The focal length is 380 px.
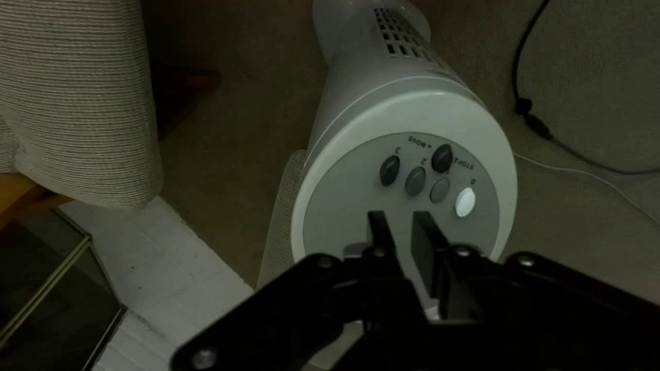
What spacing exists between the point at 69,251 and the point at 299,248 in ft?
4.083

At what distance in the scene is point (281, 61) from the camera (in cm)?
92.3

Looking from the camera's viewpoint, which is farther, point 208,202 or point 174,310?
point 174,310

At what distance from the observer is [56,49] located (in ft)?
1.440

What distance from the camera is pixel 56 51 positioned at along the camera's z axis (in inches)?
17.31

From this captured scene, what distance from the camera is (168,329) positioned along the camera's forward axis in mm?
1423

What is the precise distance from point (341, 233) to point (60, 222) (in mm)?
1222

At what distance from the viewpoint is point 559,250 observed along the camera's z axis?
118.6 cm

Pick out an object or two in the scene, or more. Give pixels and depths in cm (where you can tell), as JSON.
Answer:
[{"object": "dark button", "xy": [390, 170], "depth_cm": 22.5}, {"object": "floor cord", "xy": [538, 127]}, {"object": "white button", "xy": [464, 202], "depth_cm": 23.6}]

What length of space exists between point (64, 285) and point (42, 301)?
7.7 cm

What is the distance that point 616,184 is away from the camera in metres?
1.056

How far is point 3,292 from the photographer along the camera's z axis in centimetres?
105.2

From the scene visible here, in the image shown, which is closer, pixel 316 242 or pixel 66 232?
pixel 316 242

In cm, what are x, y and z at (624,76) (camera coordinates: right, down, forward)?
(70.0, -26.7, 90.7)

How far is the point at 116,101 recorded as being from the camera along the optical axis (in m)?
0.482

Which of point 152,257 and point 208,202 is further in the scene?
point 152,257

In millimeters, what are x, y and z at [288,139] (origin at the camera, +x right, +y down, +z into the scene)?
(-118, -130, 1019)

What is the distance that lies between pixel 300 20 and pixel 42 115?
57.3 centimetres
